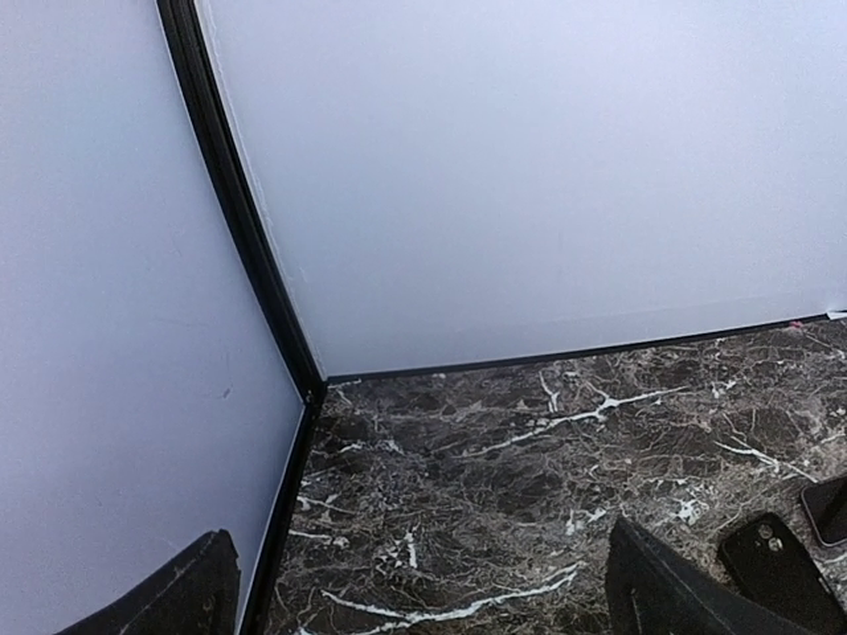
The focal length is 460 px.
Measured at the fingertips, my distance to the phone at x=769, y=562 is 39.4 cm.
